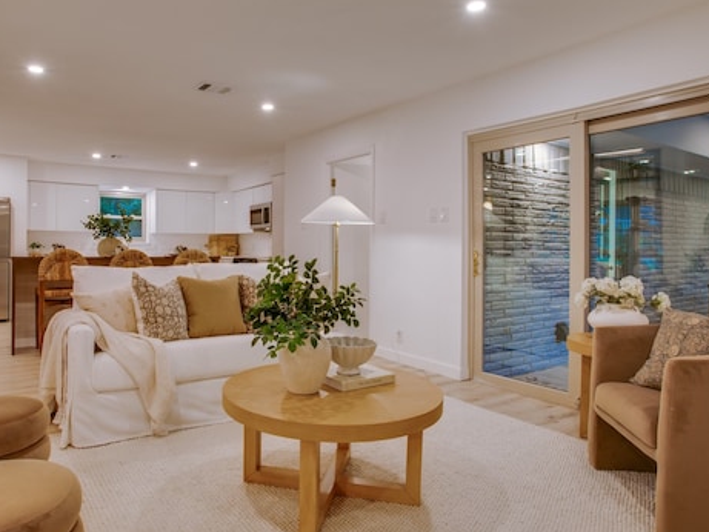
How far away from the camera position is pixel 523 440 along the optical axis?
2973 millimetres

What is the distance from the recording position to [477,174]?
4.26m

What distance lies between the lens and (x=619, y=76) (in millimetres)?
3328

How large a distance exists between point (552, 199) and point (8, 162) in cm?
714

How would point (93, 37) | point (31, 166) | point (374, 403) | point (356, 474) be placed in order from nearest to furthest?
point (374, 403) → point (356, 474) → point (93, 37) → point (31, 166)

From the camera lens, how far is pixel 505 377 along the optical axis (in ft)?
13.6

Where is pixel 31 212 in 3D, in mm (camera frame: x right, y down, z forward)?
(-4864, -797, 7237)

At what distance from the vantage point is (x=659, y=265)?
3376mm

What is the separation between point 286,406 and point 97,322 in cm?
146

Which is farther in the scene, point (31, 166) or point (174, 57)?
point (31, 166)

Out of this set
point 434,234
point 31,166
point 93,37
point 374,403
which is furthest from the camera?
point 31,166

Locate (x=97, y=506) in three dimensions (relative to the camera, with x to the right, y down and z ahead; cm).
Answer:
(-106, 99, 202)

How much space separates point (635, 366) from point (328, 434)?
5.41 feet

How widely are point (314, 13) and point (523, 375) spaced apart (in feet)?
9.83

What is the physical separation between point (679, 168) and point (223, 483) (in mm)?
3123

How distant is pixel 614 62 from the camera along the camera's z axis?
3.35 m

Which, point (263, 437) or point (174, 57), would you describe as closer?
point (263, 437)

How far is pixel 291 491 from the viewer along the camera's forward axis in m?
2.21

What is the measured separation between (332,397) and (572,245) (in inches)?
92.2

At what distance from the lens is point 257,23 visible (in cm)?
300

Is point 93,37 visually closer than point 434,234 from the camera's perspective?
Yes

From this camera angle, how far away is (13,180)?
22.7ft

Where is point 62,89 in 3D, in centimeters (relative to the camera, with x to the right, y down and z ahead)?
(-247, -149, 408)
